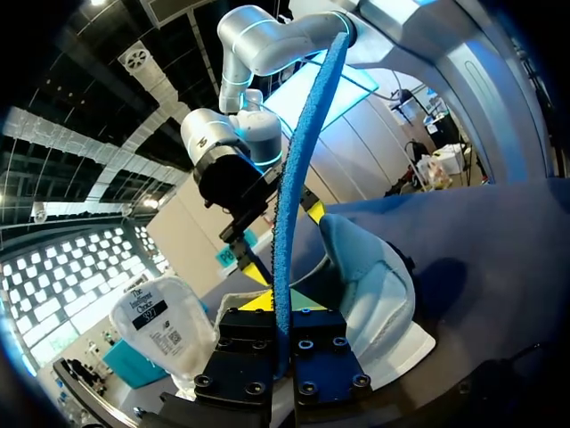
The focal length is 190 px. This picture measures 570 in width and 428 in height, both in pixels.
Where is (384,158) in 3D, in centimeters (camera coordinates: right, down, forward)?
(134.9, -80.5, 217.8)

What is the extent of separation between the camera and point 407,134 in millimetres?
2078

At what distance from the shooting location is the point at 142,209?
564.1cm

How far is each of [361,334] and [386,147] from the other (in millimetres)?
2684

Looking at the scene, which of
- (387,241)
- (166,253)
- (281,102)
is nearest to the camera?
(387,241)

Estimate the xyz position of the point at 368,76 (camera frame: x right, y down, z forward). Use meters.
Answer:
(0.819, -1.375, 1.300)

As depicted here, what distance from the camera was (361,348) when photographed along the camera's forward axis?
8.6cm

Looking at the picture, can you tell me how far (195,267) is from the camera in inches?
92.09

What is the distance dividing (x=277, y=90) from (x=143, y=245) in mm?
6292

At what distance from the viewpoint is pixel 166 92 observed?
10.658ft

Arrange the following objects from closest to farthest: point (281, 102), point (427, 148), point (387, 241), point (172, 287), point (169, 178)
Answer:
point (172, 287) < point (387, 241) < point (281, 102) < point (427, 148) < point (169, 178)

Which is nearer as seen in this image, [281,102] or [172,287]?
[172,287]

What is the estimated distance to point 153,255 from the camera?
5137mm

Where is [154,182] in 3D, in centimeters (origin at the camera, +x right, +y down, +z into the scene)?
(-464.9, -129.6, 554.5)

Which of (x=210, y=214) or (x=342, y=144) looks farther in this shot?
(x=210, y=214)

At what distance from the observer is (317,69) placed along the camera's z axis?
1.407m

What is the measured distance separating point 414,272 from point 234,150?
247mm

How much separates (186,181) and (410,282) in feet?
8.579

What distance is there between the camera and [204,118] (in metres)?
0.302

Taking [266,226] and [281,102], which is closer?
[281,102]

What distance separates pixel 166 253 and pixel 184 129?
101.54 inches

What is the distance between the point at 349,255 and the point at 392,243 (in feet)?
0.592

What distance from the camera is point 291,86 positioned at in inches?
61.62
